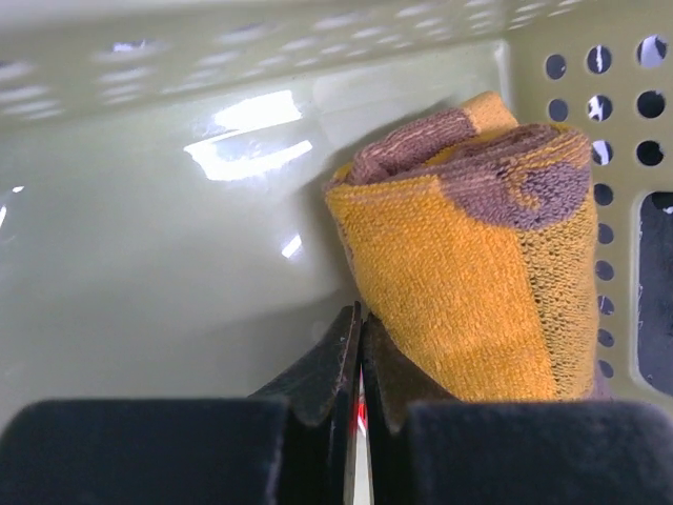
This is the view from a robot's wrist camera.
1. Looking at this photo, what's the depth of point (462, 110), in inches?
5.3 inches, roughly.
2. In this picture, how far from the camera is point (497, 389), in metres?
It's 0.122 metres away.
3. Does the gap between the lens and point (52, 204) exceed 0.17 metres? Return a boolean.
False
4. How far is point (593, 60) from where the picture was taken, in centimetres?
Somewhere near 13.8 centimetres.
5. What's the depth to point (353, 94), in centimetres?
Looks like 14.0 centimetres.
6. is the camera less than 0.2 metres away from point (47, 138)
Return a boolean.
True
